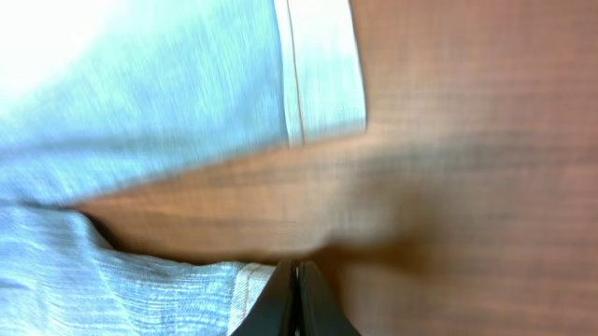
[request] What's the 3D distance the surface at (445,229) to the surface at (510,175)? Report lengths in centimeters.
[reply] 3.1 cm
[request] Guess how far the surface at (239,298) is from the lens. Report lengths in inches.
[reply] 5.2 in
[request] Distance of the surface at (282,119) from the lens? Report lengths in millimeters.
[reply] 138 mm
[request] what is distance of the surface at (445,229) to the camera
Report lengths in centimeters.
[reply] 11.7 cm
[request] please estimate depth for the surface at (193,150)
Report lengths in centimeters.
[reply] 15.1 cm
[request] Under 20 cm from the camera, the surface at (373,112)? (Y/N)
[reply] Y
